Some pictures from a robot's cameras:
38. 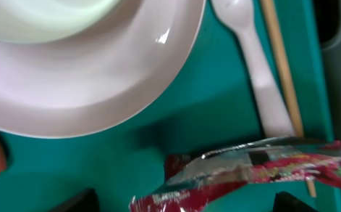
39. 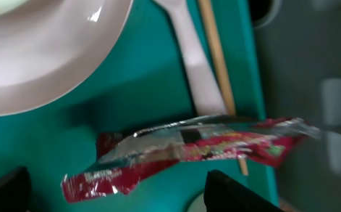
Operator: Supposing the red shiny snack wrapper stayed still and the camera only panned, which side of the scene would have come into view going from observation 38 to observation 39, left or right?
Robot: right
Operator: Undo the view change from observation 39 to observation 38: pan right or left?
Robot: right
